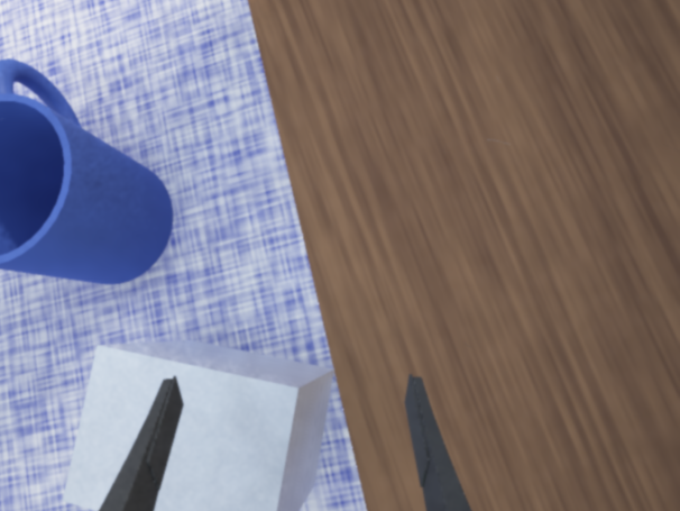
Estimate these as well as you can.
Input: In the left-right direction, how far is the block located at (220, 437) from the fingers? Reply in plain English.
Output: 0.025 meters to the left or so.
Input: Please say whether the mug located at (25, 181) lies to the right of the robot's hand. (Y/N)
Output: N.
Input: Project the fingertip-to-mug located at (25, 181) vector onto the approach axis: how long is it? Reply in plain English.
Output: 0.124 meters or so.
